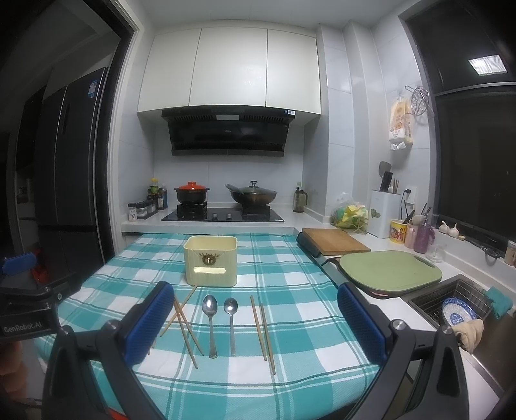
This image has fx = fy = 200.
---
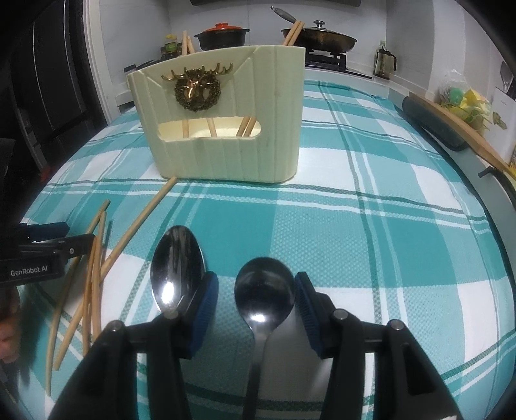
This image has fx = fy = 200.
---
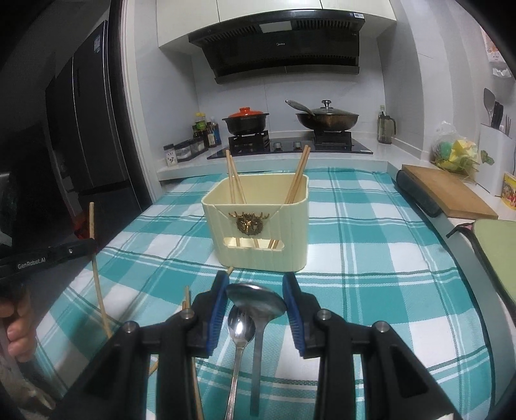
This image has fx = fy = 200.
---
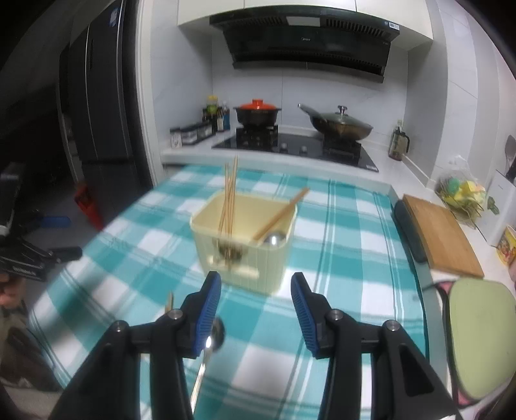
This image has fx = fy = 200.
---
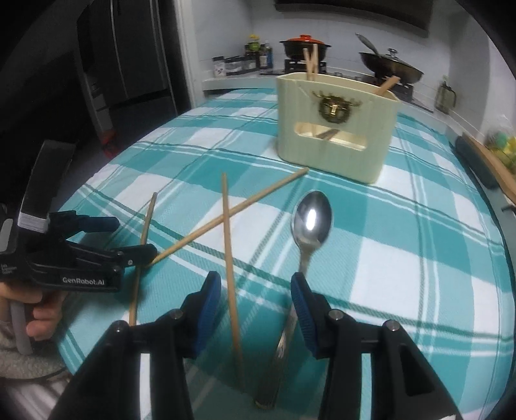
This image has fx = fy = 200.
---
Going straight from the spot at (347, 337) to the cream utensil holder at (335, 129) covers 23 cm.
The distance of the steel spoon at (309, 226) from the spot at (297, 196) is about 6 cm.
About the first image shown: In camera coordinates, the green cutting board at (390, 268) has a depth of 54 cm.
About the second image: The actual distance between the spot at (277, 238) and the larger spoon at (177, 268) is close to 7 cm.
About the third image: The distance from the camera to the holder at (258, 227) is 28 cm.
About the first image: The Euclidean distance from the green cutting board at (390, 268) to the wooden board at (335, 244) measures 26 cm.
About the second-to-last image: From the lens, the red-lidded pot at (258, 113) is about 85 cm away.
